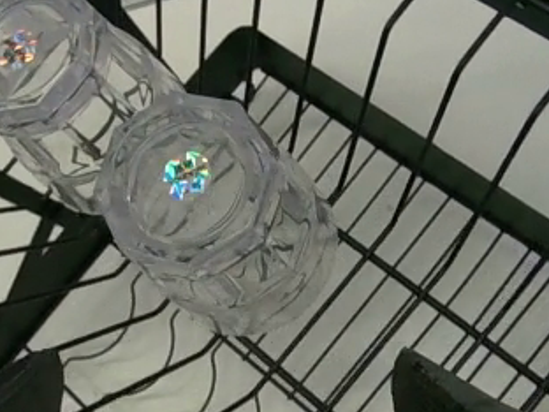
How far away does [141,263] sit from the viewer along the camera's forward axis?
18.2cm

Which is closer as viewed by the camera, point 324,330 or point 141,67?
point 141,67

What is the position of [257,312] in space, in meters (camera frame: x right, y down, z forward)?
(-0.005, 0.032, 0.203)

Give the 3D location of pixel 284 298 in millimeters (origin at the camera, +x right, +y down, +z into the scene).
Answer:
(3, 27, 204)

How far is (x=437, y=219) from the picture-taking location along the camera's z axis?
412 millimetres

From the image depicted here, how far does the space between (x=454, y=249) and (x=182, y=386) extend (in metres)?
0.180

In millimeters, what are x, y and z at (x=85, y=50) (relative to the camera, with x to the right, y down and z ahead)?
(-55, -45, 201)

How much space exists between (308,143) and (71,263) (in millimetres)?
167

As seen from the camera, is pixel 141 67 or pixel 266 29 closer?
pixel 141 67

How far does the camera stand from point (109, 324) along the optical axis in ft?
1.418

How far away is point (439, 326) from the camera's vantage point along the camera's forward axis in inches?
15.55

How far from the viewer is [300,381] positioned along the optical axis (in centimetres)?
39.8

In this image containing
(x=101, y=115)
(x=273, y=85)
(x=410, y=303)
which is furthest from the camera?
(x=273, y=85)

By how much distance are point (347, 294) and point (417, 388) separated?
0.286 meters

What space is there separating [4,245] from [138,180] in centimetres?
35.0

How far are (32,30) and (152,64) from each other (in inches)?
1.53

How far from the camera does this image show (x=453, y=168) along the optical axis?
1.280 feet

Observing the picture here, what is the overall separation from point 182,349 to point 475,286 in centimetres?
17.7

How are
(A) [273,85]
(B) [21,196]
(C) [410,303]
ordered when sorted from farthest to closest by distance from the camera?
(A) [273,85] → (C) [410,303] → (B) [21,196]

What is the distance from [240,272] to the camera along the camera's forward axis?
0.606ft

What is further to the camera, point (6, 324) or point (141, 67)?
point (6, 324)

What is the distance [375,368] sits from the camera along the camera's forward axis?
394mm

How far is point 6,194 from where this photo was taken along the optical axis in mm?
324
